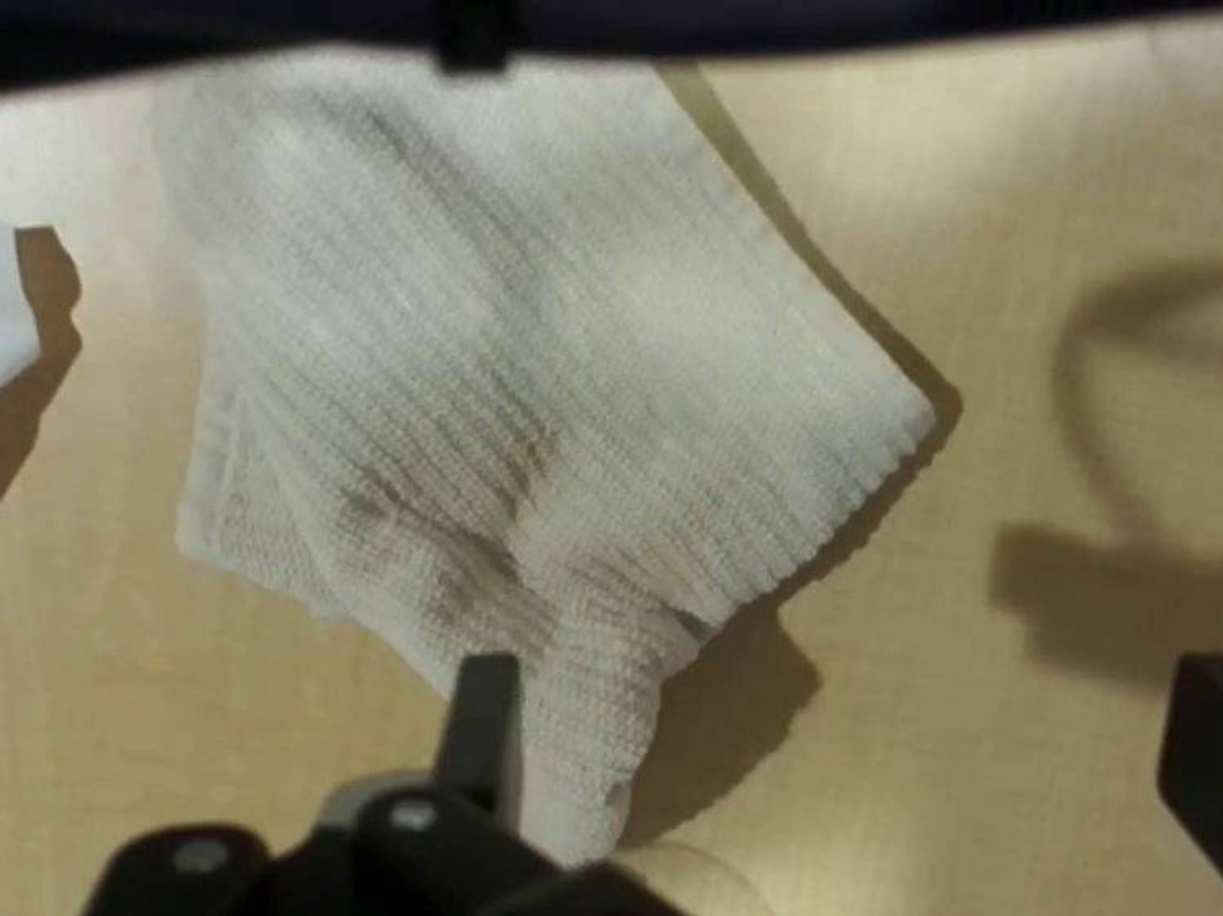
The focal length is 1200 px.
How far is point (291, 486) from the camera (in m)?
0.270
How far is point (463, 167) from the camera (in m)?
0.267
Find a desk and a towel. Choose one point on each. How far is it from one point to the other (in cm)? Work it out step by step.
Desk: at (113, 683), depth ≈ 33.7 cm
Towel: at (569, 356), depth ≈ 28.3 cm
Difference across the image ≈ 15.5 cm
Depth difference = 33.7 - 28.3 = 5.4 cm
Distance = sqrt(difference across the image^2 + depth difference^2) = sqrt(15.5^2 + 5.4^2) = 16.4 cm
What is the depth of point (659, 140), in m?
0.274
